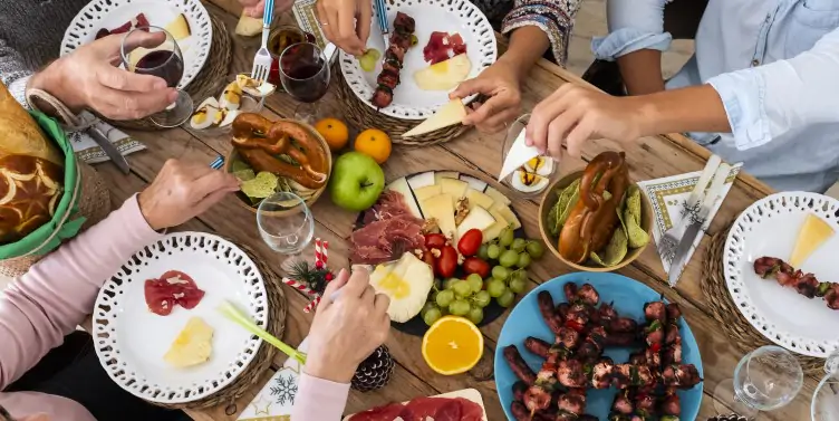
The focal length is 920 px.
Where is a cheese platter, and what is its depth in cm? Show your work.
Location: (444, 249)
Edge pixels: (353, 231), (538, 258)
Span in the image = sqrt((538 - 353)^2 + (258 - 231)^2) = 187 px
Real span ≈ 28.5 cm
Depth = focal length * real span / span in the image = 920 * 28.5 / 187 = 140.2 cm
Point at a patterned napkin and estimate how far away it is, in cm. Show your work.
Location: (676, 201)
Edge pixels: (653, 227), (741, 163)
Span in the image = sqrt((741 - 653)^2 + (227 - 163)^2) = 109 px
Real span ≈ 16.9 cm
Depth = focal length * real span / span in the image = 920 * 16.9 / 109 = 142.6 cm
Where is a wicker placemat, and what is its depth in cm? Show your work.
Location: (263, 350)
Edge pixels: (225, 412), (279, 276)
Span in the image = sqrt((279 - 225)^2 + (412 - 276)^2) = 146 px
Real span ≈ 21.4 cm
Depth = focal length * real span / span in the image = 920 * 21.4 / 146 = 134.8 cm
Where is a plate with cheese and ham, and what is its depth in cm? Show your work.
Location: (177, 317)
Edge pixels: (117, 382), (242, 252)
Span in the image = sqrt((242 - 117)^2 + (382 - 252)^2) = 180 px
Real span ≈ 26.6 cm
Depth = focal length * real span / span in the image = 920 * 26.6 / 180 = 136.0 cm
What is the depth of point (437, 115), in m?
1.461
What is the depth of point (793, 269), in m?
1.360
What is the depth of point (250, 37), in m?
1.570
